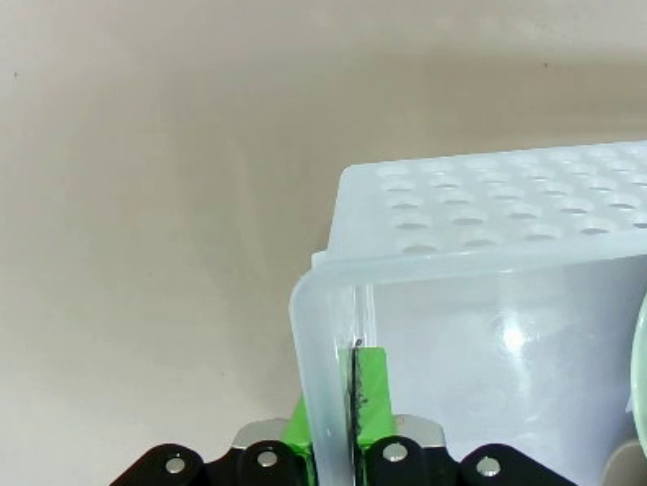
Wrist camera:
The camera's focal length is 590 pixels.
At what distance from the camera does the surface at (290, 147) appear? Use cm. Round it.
19cm
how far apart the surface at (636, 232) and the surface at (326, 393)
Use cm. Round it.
7cm
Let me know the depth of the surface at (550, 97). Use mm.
176mm
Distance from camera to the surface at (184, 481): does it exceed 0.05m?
yes
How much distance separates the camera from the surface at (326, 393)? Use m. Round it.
0.11m
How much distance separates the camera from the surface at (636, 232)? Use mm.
99mm
